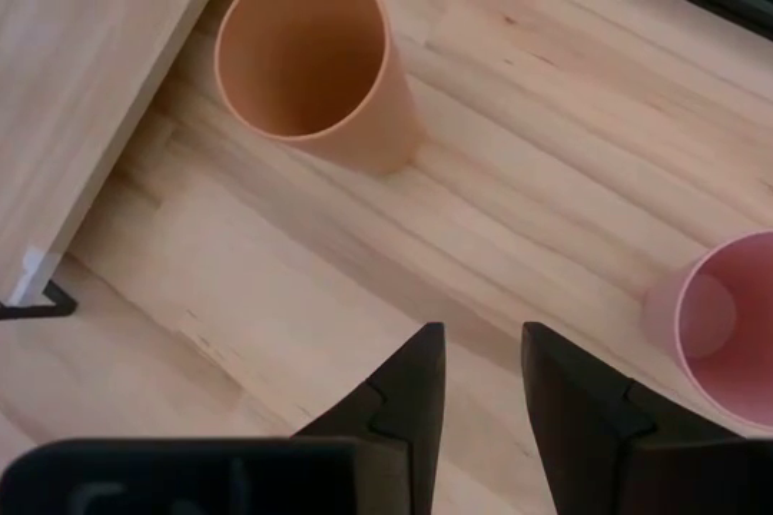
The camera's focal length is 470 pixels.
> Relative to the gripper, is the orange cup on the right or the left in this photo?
Left.
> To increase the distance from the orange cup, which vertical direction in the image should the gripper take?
Down.
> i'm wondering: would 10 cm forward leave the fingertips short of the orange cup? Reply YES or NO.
YES.
